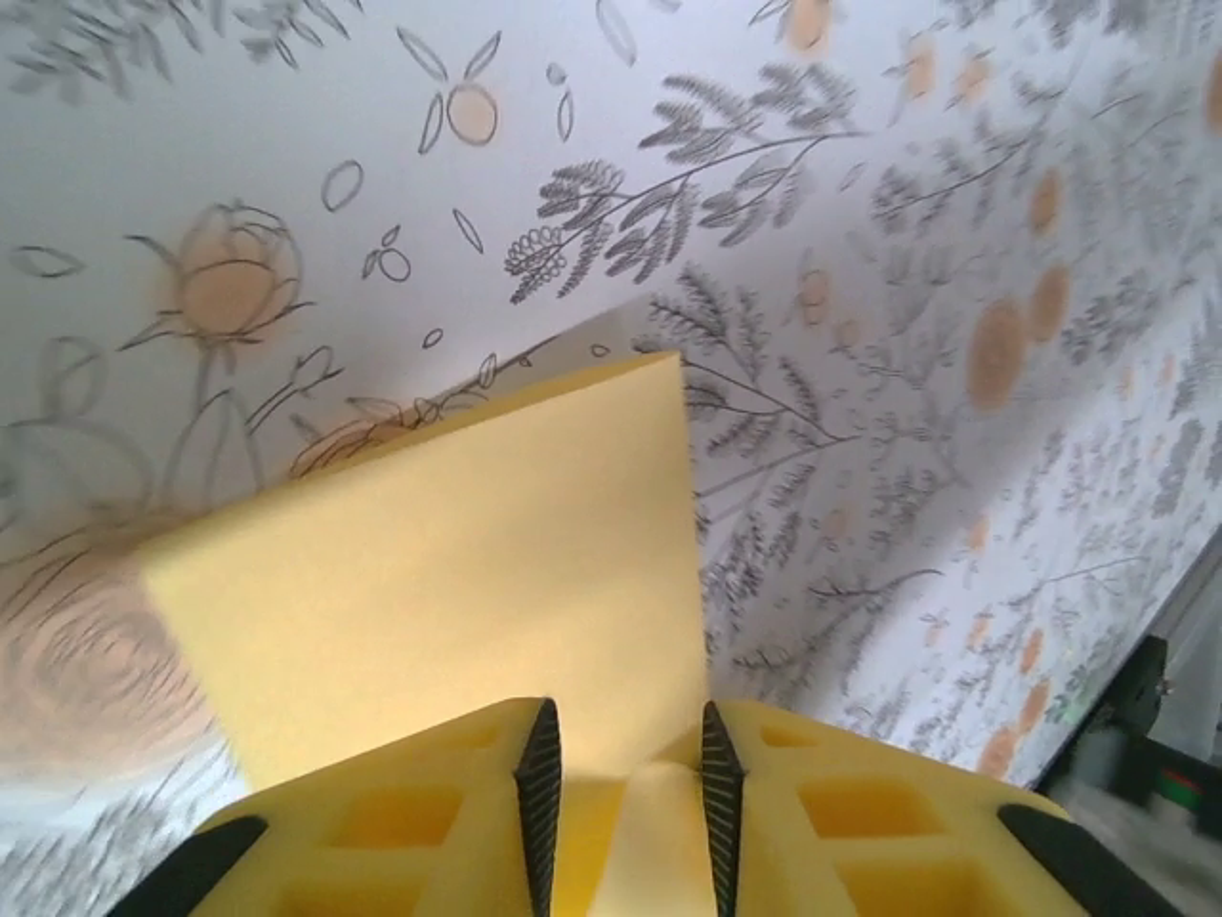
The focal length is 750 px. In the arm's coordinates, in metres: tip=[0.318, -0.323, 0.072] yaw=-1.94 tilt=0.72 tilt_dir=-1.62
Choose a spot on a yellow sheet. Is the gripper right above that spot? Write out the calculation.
Yellow sheet: pixel (499, 554)
Where the gripper would land: (441, 598)
Error right in the image: about 0.012 m
Error up in the image: about 0.006 m
Image right, in the arm's axes = (cos(yaw), sin(yaw)) = (cos(-1.94), sin(-1.94)) = (-0.361, -0.933)
Image up, in the arm's axes = (-sin(yaw), cos(yaw)) = (0.933, -0.361)
Move = error right * image right + error up * image up = 0.012 * (-0.361, -0.933) + 0.006 * (0.933, -0.361) = (0.001, -0.013) m
Target = tip + move = (0.318, -0.323) + (0.001, -0.013) = (0.319, -0.336) m
Length of the move = sqrt(0.001^2 + (-0.013)^2) = 0.013 m
Lined up (within 0.02 m)? 0.013 < 0.02, so yes
